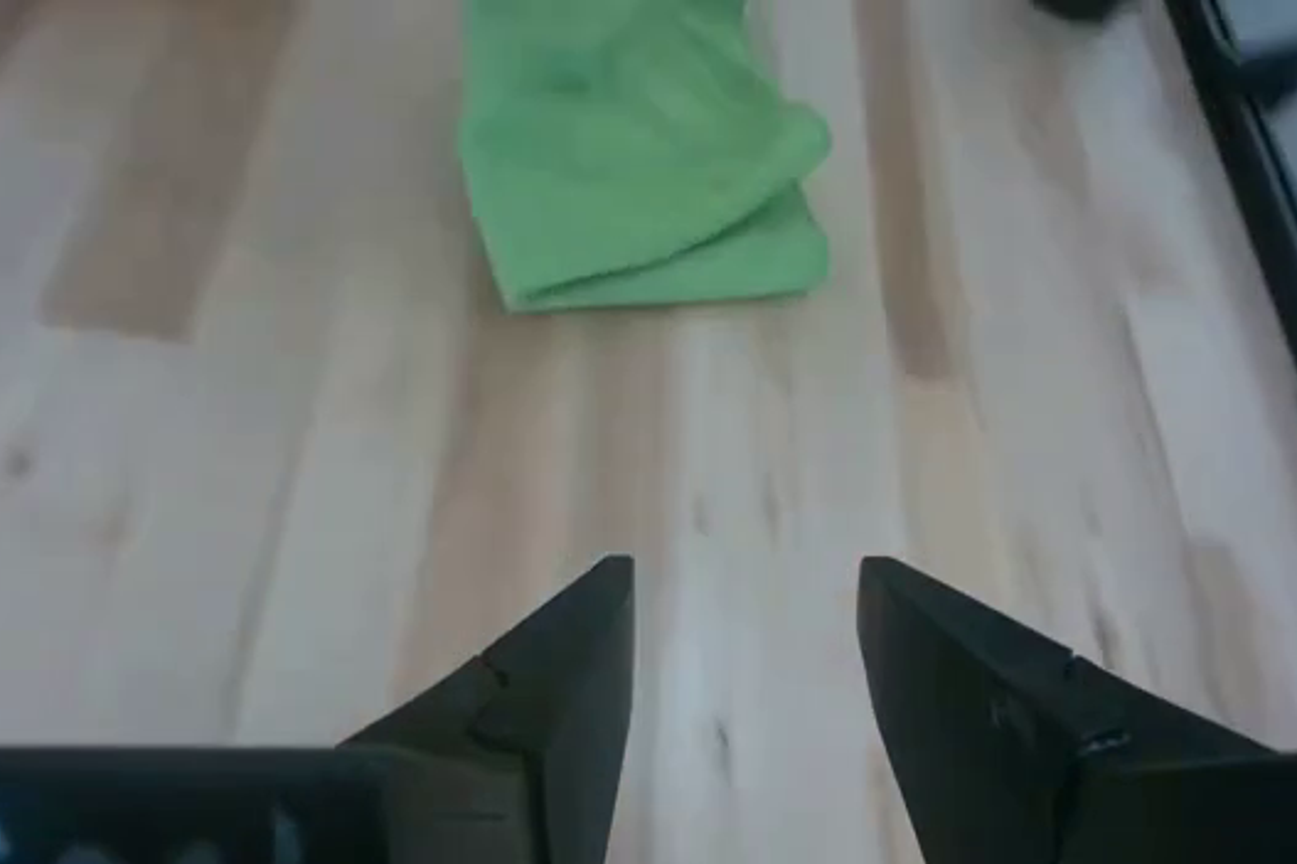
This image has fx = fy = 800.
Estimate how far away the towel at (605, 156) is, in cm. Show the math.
Actual span ≈ 14.7 cm
Edge pixels: (461, 156), (825, 156)
Apparent span = 825 - 461 = 364 px
Distance = focal length · actual span / apparent span = 800 · 14.7 / 364 = 32.3 cm
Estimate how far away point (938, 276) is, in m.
0.364
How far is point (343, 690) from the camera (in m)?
0.236
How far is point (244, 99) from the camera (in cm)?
31.4
